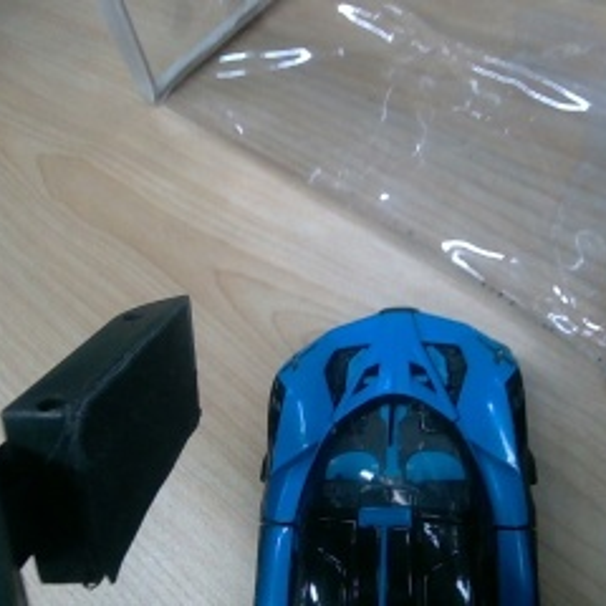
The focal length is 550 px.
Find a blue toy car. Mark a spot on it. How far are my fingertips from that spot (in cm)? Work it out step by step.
Where the fingertips would meet: at (403, 334), depth ≈ 11.2 cm
Blue toy car: at (400, 468), depth ≈ 12.6 cm
Ahead = object depth - fingertip depth = 12.6 - 11.2 = 1.4 cm
Right of the fingertips ≈ 0.0 cm
Down from the fingertips ≈ 3.2 cm
Total distance = √(ahead² + right² + down²) = √(1.4² + 0.0² + 3.2²) = 3.5 cm
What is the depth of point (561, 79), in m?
0.224
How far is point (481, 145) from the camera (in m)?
0.213
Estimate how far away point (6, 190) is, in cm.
25.0
